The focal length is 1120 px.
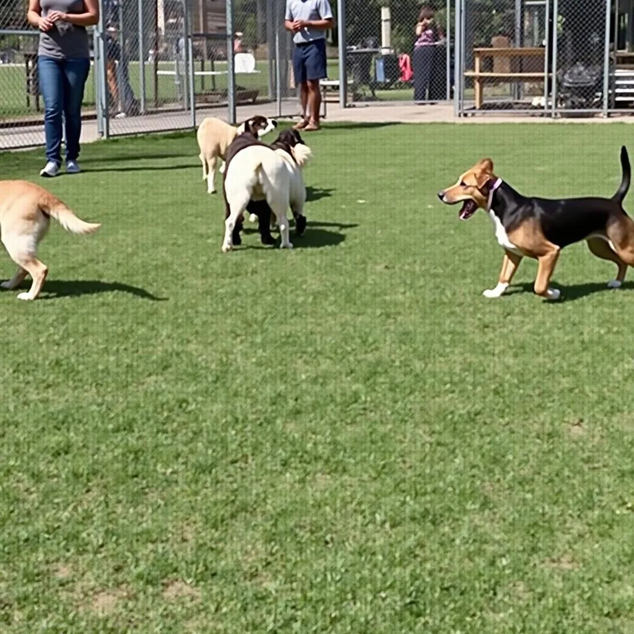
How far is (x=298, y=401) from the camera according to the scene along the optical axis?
13.6 ft

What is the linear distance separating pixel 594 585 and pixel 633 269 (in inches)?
152

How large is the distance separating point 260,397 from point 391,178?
7.15m

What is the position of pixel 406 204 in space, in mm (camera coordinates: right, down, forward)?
(734, -922, 9180)

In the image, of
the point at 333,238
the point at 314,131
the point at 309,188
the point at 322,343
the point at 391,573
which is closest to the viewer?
the point at 391,573

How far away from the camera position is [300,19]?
51.6 feet

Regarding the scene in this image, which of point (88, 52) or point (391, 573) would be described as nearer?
point (391, 573)

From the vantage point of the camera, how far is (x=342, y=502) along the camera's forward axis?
10.7ft

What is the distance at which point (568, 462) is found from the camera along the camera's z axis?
11.5ft

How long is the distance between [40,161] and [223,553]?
10.4 m

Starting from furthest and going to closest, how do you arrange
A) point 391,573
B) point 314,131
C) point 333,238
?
point 314,131 > point 333,238 > point 391,573

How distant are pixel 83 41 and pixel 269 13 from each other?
9.62 metres

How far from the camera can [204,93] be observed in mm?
20203

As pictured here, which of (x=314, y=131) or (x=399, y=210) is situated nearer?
(x=399, y=210)

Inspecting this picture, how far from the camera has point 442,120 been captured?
1978 centimetres

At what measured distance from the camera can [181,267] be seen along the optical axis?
6.63 metres

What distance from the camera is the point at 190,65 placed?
55.6ft

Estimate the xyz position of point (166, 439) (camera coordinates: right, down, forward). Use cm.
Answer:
(-51, 41, 376)

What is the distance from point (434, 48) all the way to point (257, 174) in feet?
64.1

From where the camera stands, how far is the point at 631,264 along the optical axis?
5.59 m

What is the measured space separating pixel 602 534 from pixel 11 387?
7.84 ft

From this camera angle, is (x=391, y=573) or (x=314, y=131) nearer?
(x=391, y=573)

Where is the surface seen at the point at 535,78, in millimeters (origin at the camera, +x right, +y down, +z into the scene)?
(4087, -4445, 20891)
